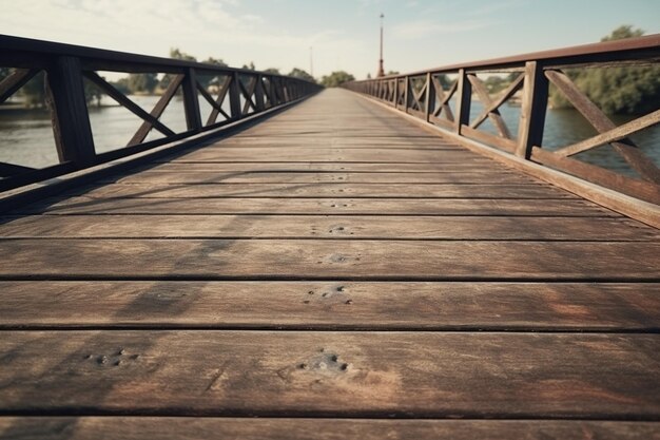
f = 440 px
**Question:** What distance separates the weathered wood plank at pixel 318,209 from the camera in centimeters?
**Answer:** approx. 294 centimetres

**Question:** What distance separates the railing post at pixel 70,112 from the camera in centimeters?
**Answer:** approx. 332 centimetres

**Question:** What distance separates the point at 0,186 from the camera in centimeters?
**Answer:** approx. 292 centimetres

